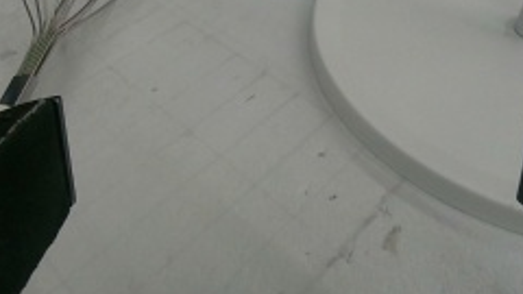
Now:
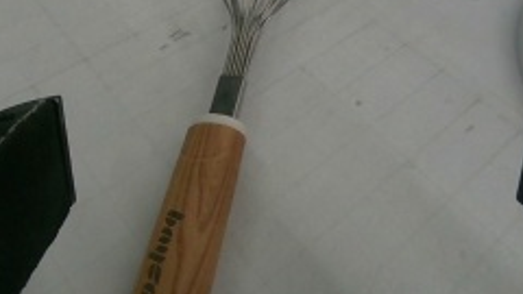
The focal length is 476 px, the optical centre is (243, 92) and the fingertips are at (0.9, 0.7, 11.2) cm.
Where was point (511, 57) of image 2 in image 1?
[303, 36]
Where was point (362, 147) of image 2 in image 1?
[149, 124]
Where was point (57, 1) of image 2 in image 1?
out of view
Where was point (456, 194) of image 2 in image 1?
[226, 153]
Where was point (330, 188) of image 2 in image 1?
[112, 160]
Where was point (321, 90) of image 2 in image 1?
[122, 83]
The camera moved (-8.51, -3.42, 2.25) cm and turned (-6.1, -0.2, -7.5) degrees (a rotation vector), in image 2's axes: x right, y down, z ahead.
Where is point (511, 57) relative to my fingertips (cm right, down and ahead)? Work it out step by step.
Match in image 1: (303, 36)
Lens distortion: small
With the camera's turn undone = (303, 36) rotated by (6.1, 0.2, 7.5) degrees = (316, -7)
Disparity in x = 316 - 511 = -195 px
Pixels from centre = 316 - 243 = 73 px
Depth = (focal length × move right - pixels from centre × move ahead) / disparity = (476 × (-8.51) - 73 × 2.25) / (-195) = (-4050.76 - 164.25) / (-195) = -4215.01 / (-195) = 21.6 cm
Right of the camera = (x - centre x) × depth / focal length = (511 - 243) × 21.6 / 476 = 12.2 cm
Down from the camera = (y - centre y) × depth / focal length = (57 - 92) × 21.6 / 476 = -1.6 cm
From the fingertips = (right, down, depth) - fingertips = (12.2, -1.6, 21.6) - (0.9, 0.7, 11.2) = (11.3, -2.3, 10.4) cm
Between the fingers? no
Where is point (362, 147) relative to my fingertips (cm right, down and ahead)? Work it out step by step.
Match in image 1: (149, 124)
Lens distortion: small
With the camera's turn undone = (149, 124) rotated by (6.1, 0.2, 7.5) degrees = (151, 61)
Disparity in x = 151 - 362 = -211 px
Pixels from centre = 151 - 243 = -92 px
Depth = (focal length × move right - pixels from centre × move ahead) / disparity = (476 × (-8.51) - (-92) × 2.25) / (-211) = (-4050.76 - (-207)) / (-211) = -3843.76 / (-211) = 18.2 cm
Right of the camera = (x - centre x) × depth / focal length = (362 - 243) × 18.2 / 476 = 4.5 cm
Down from the camera = (y - centre y) × depth / focal length = (147 - 92) × 18.2 / 476 = 2.1 cm
From the fingertips = (right, down, depth) - fingertips = (4.5, 2.1, 18.2) - (0.9, 0.7, 11.2) = (3.6, 1.4, 7.0) cm
Between the fingers? no
